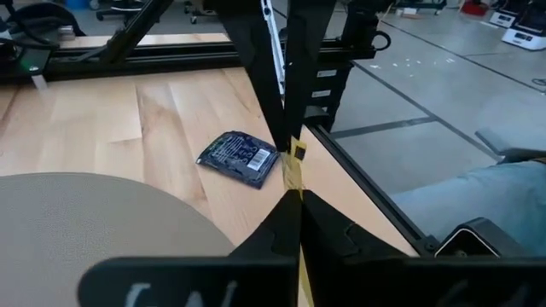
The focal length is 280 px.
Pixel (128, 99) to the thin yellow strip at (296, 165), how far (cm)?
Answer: approx. 33.2 cm
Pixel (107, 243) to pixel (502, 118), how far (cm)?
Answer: approx. 295.7 cm
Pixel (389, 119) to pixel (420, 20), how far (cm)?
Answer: approx. 355.6 cm
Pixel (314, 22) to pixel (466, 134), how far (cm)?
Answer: approx. 238.4 cm
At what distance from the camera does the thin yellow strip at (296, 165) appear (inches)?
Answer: approx. 4.4 in
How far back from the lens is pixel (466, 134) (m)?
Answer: approx. 2.028 m
